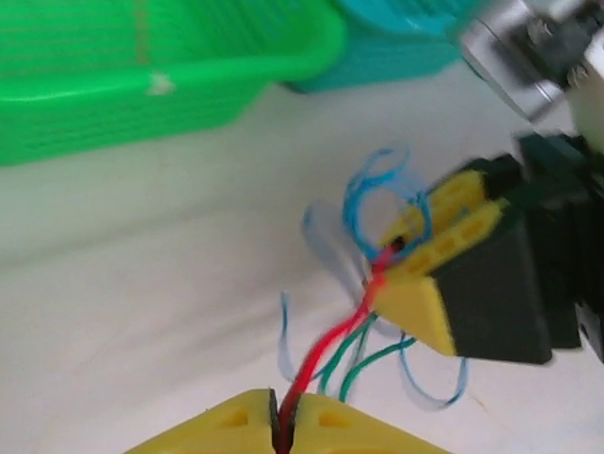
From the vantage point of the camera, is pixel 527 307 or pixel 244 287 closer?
pixel 527 307

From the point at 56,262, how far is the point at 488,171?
0.708 ft

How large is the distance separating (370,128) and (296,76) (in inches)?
6.57

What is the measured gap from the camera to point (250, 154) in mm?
368

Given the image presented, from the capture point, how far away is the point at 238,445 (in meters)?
0.07

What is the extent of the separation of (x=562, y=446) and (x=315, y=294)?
202 mm

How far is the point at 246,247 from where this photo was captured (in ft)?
1.07

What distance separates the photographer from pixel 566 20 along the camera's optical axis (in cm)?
16.6

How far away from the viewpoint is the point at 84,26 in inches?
13.89

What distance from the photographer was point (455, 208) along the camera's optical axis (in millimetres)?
228

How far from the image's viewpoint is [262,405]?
8.4 centimetres

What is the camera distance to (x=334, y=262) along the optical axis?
354 mm

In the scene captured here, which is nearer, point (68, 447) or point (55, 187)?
point (68, 447)

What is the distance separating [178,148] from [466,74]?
1.197ft

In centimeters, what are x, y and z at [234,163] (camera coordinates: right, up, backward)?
(-4.7, 4.3, -35.8)

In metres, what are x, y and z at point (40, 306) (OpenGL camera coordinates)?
(-0.129, -0.039, -0.253)

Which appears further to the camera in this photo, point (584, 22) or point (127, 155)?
point (127, 155)

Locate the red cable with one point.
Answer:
(331, 341)
